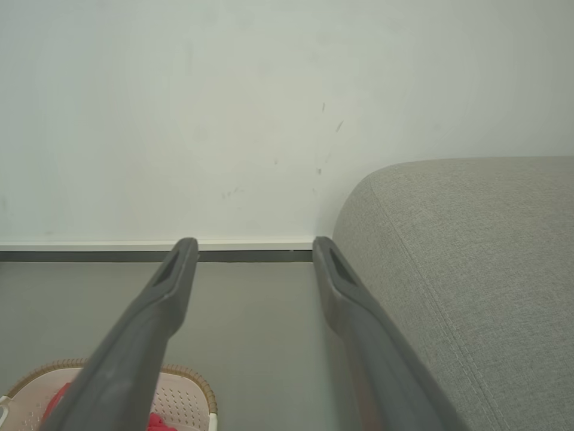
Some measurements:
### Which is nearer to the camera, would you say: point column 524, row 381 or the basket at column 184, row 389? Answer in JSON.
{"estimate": "point column 524, row 381"}

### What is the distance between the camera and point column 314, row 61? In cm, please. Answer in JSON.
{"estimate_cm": 50.9}

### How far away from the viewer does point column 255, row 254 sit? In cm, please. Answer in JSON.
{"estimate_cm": 73.6}

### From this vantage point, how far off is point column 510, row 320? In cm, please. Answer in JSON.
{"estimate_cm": 22.0}

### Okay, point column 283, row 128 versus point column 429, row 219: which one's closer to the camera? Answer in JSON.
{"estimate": "point column 429, row 219"}

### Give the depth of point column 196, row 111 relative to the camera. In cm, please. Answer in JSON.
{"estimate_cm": 54.9}

